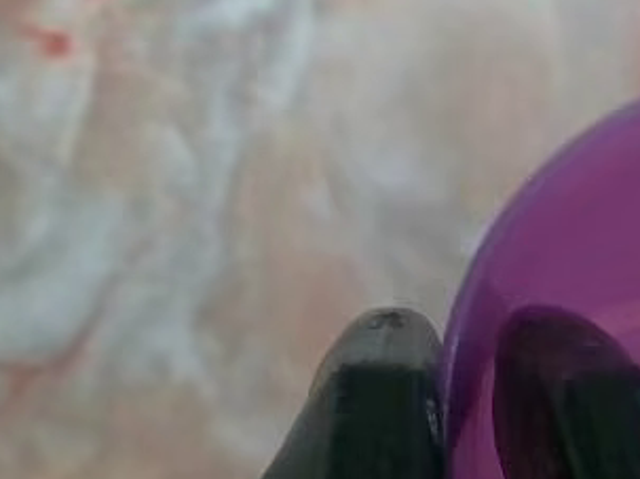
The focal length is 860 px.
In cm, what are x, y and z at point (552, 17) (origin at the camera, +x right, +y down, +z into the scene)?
(5.2, -4.9, 18.8)

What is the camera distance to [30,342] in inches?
8.77

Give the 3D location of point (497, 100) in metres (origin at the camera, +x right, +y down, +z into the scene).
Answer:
(0.039, -0.031, 0.188)

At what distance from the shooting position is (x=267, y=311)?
19.7cm

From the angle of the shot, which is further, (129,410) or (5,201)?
(5,201)

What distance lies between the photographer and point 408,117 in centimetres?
19.6

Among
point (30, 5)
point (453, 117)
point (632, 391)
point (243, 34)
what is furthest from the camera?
point (30, 5)

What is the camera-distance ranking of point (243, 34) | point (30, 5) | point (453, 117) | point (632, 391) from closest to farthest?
point (632, 391), point (453, 117), point (243, 34), point (30, 5)

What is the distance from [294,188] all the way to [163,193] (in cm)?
3.6

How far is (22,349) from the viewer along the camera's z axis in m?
0.223

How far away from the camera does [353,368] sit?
0.254ft

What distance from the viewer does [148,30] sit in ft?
0.775

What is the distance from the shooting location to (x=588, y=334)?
0.284ft

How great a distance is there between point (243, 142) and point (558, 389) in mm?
148

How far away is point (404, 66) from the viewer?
7.88 inches

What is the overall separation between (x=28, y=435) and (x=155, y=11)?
11.5 centimetres

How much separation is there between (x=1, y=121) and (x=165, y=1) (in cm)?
5.8

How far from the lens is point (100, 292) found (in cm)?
21.8

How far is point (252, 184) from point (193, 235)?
0.019 meters

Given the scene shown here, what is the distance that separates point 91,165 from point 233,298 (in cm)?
5.9

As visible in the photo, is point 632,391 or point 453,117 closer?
point 632,391

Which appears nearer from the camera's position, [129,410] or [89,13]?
[129,410]

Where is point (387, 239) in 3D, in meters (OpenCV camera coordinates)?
(0.015, 0.000, 0.189)
